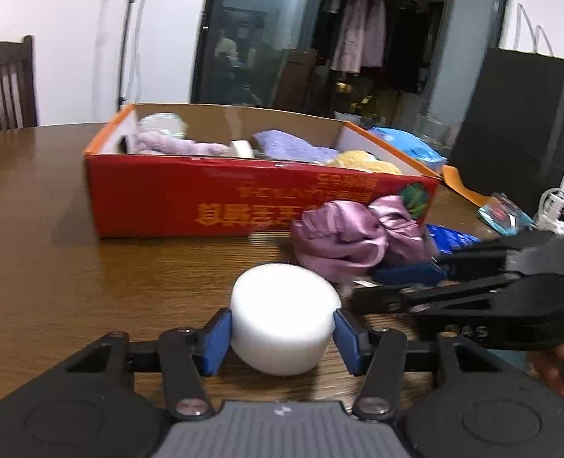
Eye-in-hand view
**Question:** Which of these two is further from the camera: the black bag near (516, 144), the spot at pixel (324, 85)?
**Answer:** the spot at pixel (324, 85)

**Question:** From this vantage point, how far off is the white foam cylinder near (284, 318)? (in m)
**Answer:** around 0.137 m

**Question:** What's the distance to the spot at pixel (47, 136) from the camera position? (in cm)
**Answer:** around 42.0 cm

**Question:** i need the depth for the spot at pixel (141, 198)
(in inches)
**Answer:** around 8.4 in

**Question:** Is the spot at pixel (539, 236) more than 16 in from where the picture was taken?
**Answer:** no

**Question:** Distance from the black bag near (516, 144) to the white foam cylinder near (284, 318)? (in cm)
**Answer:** around 56.7 cm

